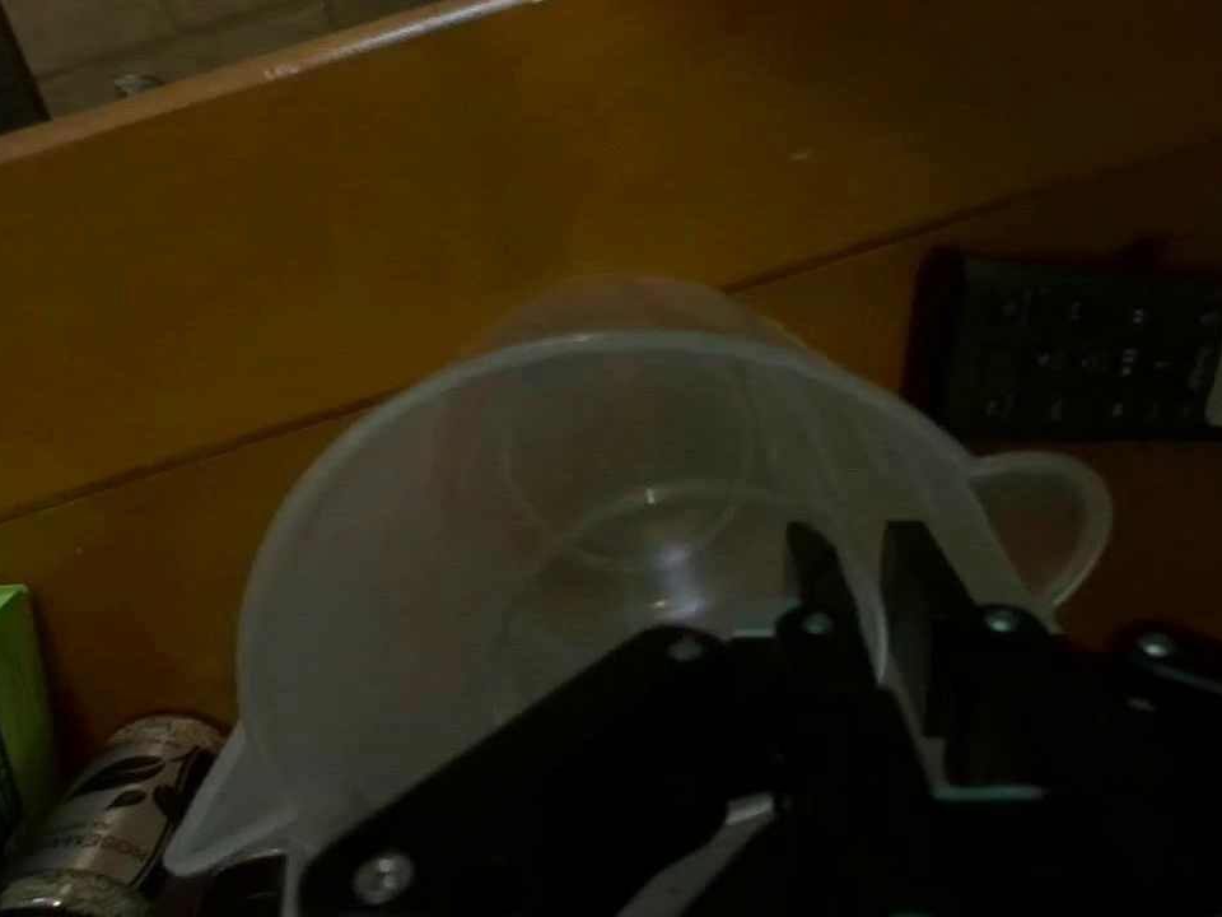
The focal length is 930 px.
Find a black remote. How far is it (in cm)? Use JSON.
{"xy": [1060, 352], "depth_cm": 24.3}
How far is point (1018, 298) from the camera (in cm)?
23.7
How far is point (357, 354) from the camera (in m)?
0.247
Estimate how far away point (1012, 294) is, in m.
0.236
